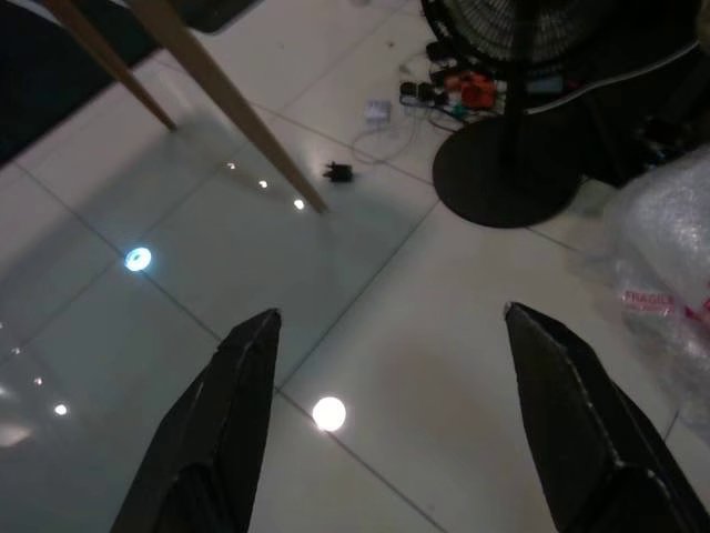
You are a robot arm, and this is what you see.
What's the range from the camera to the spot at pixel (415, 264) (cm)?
Around 91.4 cm.
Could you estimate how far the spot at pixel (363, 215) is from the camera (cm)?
Around 100.4 cm.
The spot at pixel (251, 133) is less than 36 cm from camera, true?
no
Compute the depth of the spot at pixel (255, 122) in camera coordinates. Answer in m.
Depth: 0.812 m.
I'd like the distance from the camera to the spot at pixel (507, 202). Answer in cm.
About 93.9 cm from the camera.
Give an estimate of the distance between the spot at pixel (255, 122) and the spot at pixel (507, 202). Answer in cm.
Straight line: 52.5 cm.
